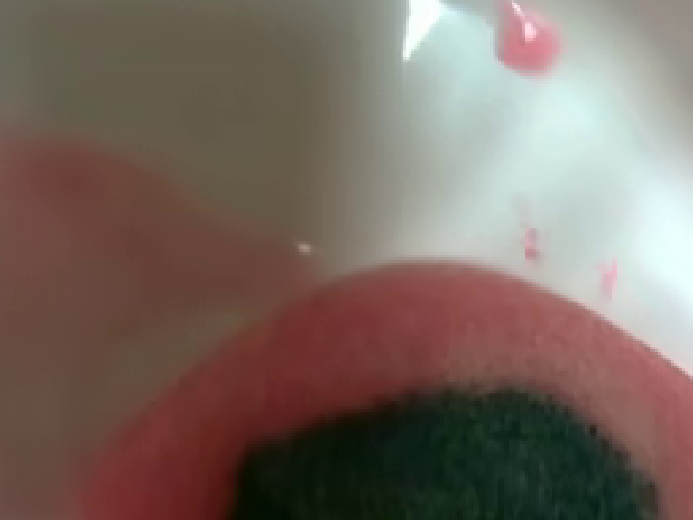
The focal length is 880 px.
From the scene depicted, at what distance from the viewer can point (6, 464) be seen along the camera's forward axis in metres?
0.10

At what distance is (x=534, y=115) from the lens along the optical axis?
0.09 meters

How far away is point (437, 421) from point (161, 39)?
0.04m

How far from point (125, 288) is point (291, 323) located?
0.056 feet

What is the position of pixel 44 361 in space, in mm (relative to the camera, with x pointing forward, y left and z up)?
(93, 30, -10)

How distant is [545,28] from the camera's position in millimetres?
87

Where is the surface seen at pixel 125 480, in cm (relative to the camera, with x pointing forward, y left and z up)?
(9.5, 2.3, -2.3)

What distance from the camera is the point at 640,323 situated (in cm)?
9.8

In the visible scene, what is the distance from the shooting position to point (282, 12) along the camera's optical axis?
0.09 meters

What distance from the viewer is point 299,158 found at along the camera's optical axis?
3.53 inches

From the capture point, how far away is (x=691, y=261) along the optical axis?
0.321 feet

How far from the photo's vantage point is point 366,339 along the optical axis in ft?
0.28

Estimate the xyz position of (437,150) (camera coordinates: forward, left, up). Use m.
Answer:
(0.090, -0.009, 0.011)

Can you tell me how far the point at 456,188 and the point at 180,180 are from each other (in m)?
0.03

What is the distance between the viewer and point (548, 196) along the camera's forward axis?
0.09 metres

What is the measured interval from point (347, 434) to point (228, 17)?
0.04 m

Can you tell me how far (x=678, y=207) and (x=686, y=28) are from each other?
20 millimetres
